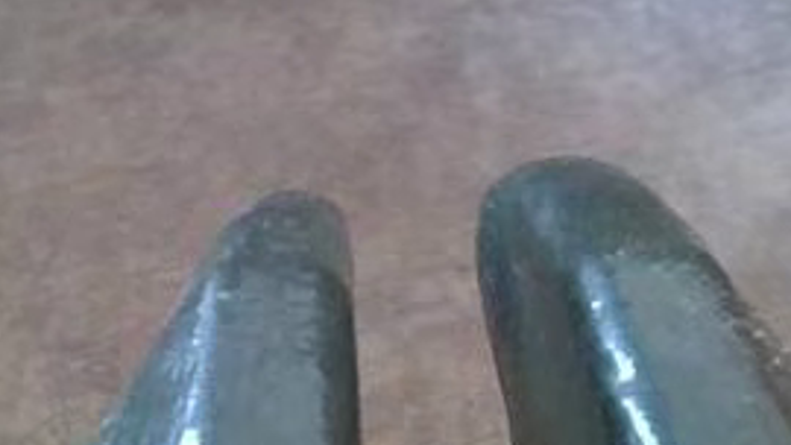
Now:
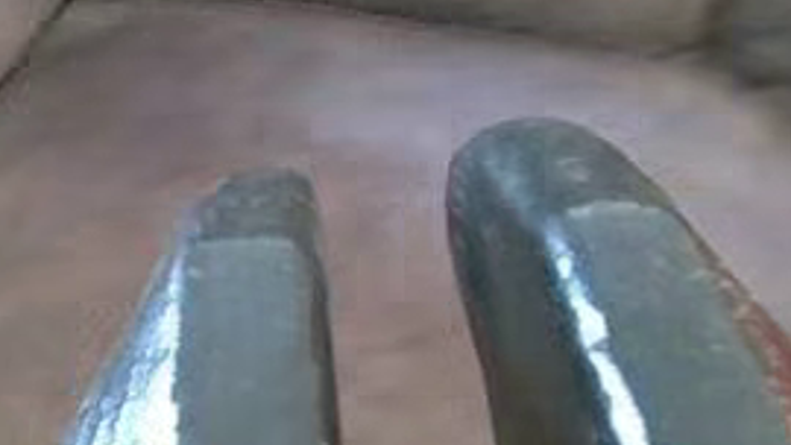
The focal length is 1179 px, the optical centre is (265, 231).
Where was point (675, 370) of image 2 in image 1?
on the gripper
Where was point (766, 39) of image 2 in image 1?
out of view
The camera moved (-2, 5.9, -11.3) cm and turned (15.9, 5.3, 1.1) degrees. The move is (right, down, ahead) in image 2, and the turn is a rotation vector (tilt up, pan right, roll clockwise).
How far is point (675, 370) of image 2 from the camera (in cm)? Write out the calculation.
Same point in image 1: it moves with the camera, so can't triangulate
Depth: about 6.3 cm
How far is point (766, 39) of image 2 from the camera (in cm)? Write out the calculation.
Same point in image 1: out of view, so can't triangulate
Depth: about 82.3 cm
